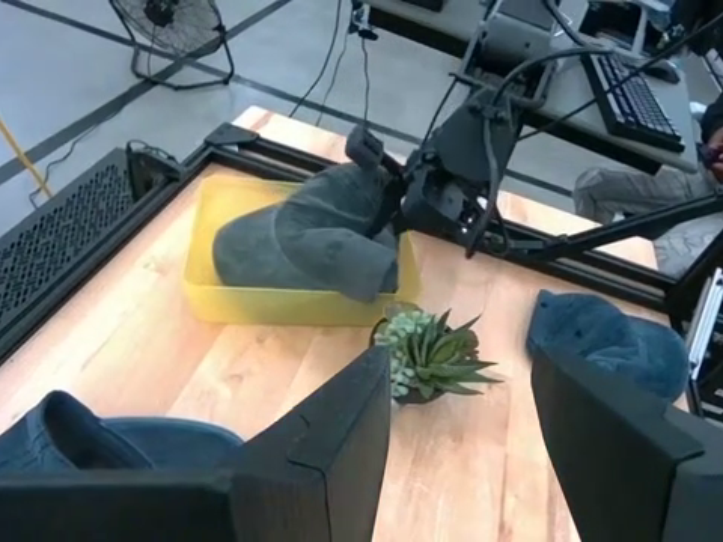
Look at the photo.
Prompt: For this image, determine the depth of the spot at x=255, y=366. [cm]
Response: 52.4

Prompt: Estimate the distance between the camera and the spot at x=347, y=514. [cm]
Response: 6.8

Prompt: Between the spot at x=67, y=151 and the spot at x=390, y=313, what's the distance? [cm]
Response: 202.5

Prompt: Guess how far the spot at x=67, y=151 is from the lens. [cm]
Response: 206.2

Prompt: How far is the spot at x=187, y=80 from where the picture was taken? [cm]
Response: 259.7

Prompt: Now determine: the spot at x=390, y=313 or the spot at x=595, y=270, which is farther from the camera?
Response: spot at x=595, y=270

